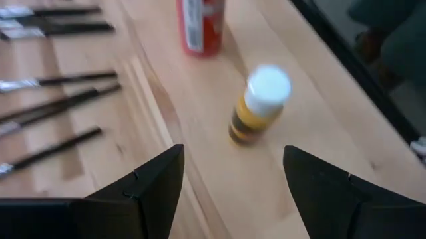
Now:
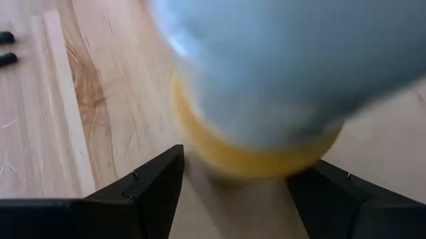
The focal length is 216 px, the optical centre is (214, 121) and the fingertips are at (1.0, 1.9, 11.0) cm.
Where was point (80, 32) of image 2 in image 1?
[153, 69]
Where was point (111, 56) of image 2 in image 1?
[174, 86]
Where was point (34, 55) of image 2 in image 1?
[130, 84]
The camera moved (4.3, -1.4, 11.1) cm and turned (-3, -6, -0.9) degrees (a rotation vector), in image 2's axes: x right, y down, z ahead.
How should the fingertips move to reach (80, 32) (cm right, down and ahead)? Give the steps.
In image 1: (153, 69)
Lens distortion: small
Without the rotation = (153, 69) rotated by (3, 6, 0.9) degrees = (177, 57)
Disparity in x = 177 - 80 = 97 px
Pixels from centre = 177 - 214 = -37 px
Depth = (focal length × move right - pixels from centre × move ahead) / disparity = (216 × 4.3 - (-37) × 11.1) / 97 = (928.8 - (-410.7)) / 97 = 1339.5 / 97 = 13.8 cm
Right of the camera ≈ -8.7 cm
Down from the camera ≈ -5.8 cm
Offset = (right, down, depth) - fingertips = (-8.7, -5.8, 13.8) - (1.0, 1.9, 11.0) = (-9.7, -7.7, 2.8) cm
Would the fingertips close on that exact spot? no
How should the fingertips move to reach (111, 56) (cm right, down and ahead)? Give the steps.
In image 1: (174, 86)
Lens distortion: small
Without the rotation = (174, 86) rotated by (3, 6, 0.9) degrees = (197, 74)
Disparity in x = 197 - 111 = 86 px
Pixels from centre = 197 - 214 = -17 px
Depth = (focal length × move right - pixels from centre × move ahead) / disparity = (216 × 4.3 - (-17) × 11.1) / 86 = (928.8 - (-188.7)) / 86 = 1117.5 / 86 = 13.0 cm
Right of the camera = (x - centre x) × depth / focal length = (111 - 214) × 13.0 / 216 = -6.2 cm
Down from the camera = (y - centre y) × depth / focal length = (56 - 121) × 13.0 / 216 = -3.9 cm
Offset = (right, down, depth) - fingertips = (-6.2, -3.9, 13.0) - (1.0, 1.9, 11.0) = (-7.2, -5.8, 2.0) cm
Would the fingertips close on that exact spot? no
